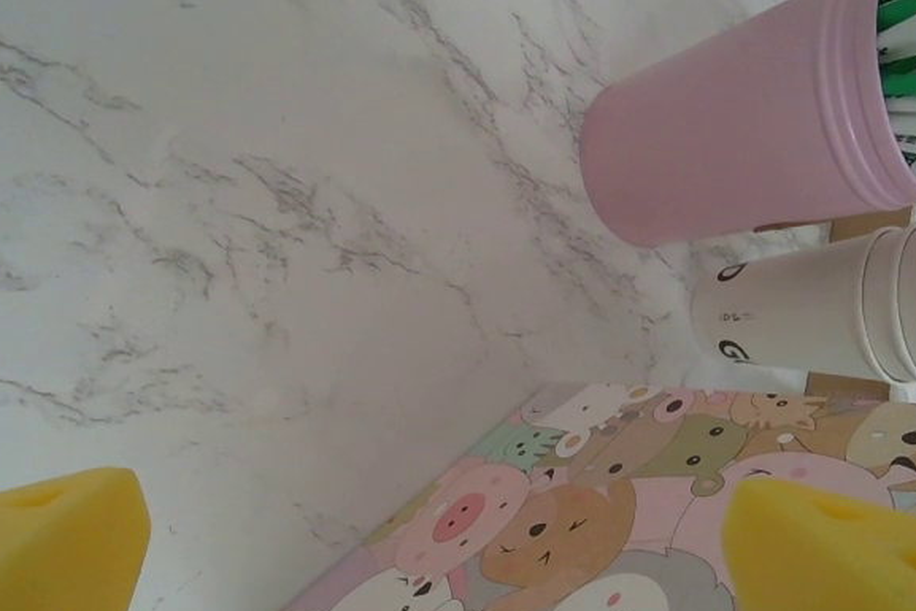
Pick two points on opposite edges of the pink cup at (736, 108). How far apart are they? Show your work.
Physical span ≈ 15.3 cm
Edges: (582, 136), (879, 83)
Apparent span = sqrt((879 - 582)^2 + (136 - 83)^2) = 302 px
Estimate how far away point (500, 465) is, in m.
0.283
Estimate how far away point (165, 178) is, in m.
0.249
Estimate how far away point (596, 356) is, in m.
0.367
